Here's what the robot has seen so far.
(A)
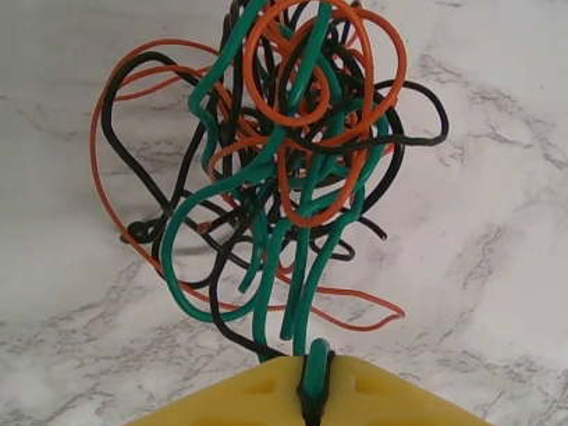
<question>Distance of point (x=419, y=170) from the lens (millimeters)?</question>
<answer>Point (x=419, y=170) sits about 273 millimeters away.</answer>
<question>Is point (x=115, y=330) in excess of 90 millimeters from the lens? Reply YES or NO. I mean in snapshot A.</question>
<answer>YES</answer>
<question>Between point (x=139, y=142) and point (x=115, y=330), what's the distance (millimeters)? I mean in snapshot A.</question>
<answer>75 millimeters</answer>
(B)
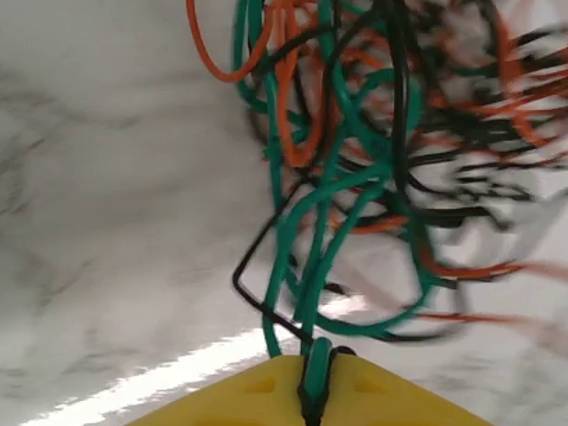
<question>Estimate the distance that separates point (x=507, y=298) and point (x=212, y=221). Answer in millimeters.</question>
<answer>About 125 millimeters.</answer>
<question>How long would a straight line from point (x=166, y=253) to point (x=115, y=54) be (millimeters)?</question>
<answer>53 millimeters or so.</answer>
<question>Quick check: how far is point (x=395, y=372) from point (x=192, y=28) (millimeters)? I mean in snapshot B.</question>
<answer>Somewhere around 129 millimeters.</answer>
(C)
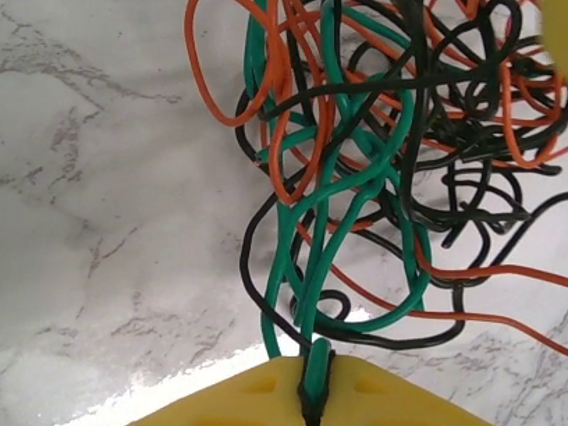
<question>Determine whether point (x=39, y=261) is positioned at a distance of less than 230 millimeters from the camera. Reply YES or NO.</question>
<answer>YES</answer>
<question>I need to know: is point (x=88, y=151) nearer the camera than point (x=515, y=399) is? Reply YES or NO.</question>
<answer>YES</answer>
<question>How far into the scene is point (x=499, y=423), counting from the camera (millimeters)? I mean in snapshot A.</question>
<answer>Looks like 285 millimeters.</answer>
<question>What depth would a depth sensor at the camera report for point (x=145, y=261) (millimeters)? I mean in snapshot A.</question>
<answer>Depth: 221 millimeters.</answer>
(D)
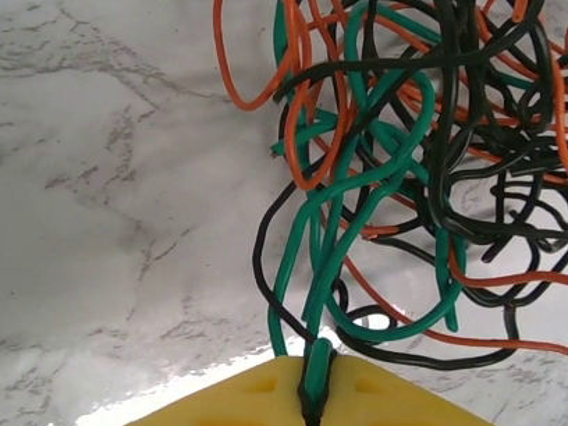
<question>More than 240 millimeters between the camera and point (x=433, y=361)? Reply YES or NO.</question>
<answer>NO</answer>
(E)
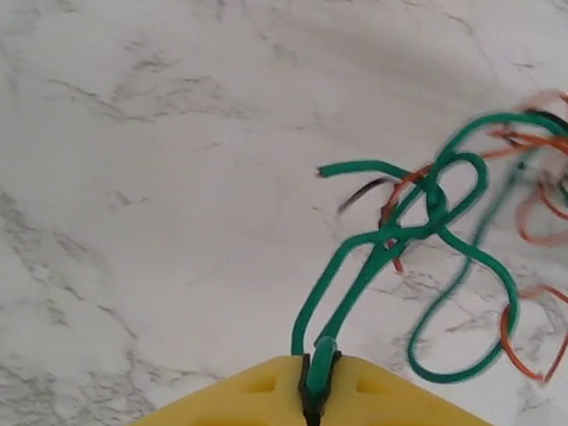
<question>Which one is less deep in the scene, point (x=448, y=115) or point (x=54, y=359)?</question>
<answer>Point (x=54, y=359) is nearer.</answer>
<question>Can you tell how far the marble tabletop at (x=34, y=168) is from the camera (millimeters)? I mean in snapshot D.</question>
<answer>I'd estimate 131 millimeters.</answer>
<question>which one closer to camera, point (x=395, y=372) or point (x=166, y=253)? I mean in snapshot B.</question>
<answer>Point (x=166, y=253) is nearer.</answer>
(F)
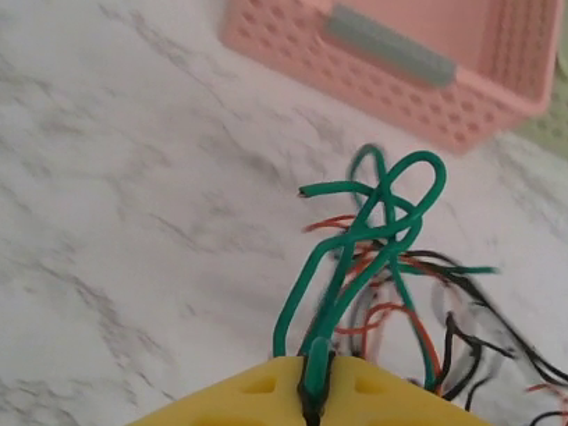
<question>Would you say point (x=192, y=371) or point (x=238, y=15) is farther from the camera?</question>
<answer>Point (x=238, y=15) is the more distant one.</answer>
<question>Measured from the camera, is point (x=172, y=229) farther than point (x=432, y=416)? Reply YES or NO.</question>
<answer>YES</answer>
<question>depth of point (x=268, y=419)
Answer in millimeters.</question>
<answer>Around 71 millimeters.</answer>
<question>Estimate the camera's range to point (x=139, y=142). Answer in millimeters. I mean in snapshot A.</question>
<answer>About 223 millimeters from the camera.</answer>
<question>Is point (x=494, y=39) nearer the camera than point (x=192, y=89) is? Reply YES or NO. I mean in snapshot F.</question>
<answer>NO</answer>
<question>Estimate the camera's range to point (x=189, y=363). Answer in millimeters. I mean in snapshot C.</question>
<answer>158 millimeters, roughly.</answer>
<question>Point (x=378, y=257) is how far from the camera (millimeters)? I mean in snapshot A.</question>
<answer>Roughly 262 millimeters from the viewpoint.</answer>
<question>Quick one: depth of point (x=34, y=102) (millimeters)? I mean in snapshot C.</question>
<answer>137 millimeters or so.</answer>
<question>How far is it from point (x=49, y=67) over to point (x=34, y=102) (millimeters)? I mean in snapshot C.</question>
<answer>My estimate is 10 millimeters.</answer>
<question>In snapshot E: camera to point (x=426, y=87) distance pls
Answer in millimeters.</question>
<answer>The depth is 269 millimeters.</answer>
